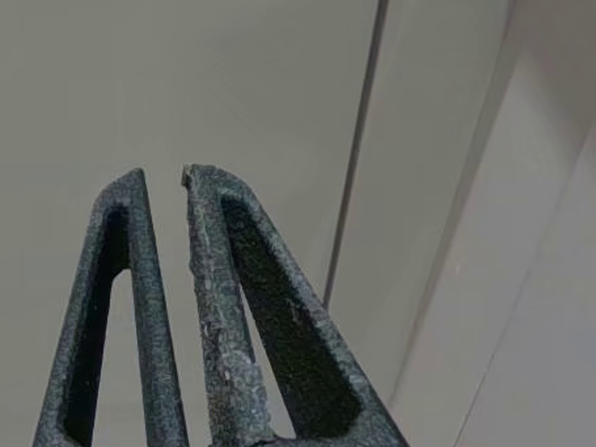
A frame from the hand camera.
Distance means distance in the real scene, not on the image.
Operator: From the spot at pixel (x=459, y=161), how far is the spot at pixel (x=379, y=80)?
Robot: 6.0 cm
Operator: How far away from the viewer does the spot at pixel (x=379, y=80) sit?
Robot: 34.5 cm
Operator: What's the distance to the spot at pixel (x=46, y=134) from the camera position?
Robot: 33.3 cm
